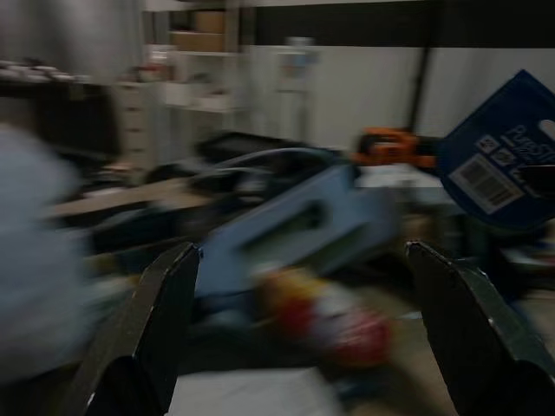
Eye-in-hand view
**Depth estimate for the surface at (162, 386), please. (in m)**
It's roughly 0.073m from the lens.

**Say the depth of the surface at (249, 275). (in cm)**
Roughly 28.6cm from the viewpoint.

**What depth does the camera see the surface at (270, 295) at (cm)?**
27.5cm from the camera.

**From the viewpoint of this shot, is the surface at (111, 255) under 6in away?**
no

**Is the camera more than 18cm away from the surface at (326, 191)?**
yes

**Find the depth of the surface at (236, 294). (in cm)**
Close to 28.0cm.

